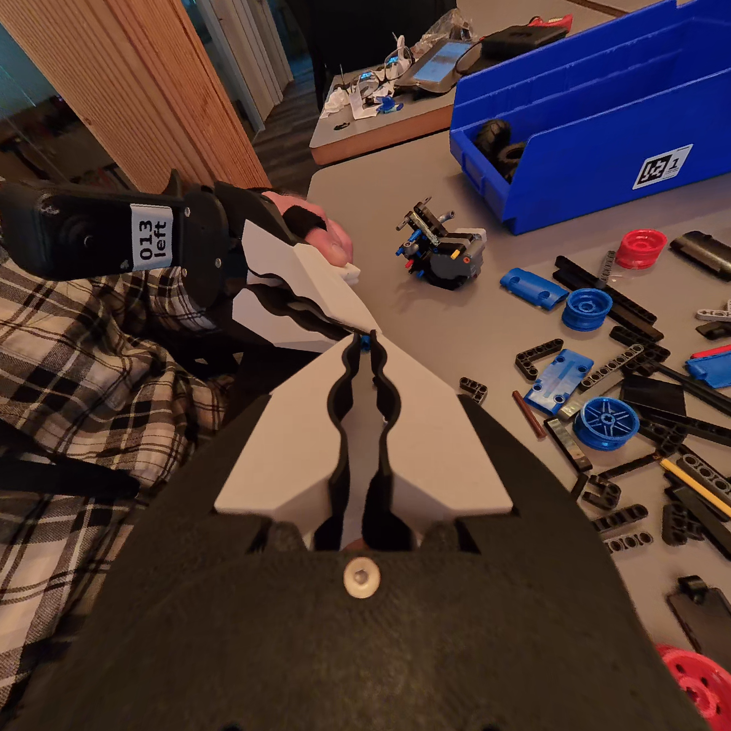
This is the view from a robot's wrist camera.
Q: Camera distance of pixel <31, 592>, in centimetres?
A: Estimated at 16.2 centimetres.
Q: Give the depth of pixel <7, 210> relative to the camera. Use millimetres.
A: Approximately 132 millimetres.
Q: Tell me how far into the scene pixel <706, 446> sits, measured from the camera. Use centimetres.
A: 18.9 centimetres or so.
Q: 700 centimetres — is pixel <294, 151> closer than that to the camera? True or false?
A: true
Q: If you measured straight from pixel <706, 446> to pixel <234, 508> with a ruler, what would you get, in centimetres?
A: Around 27.0 centimetres, point to point.
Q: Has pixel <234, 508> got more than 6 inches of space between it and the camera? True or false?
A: false
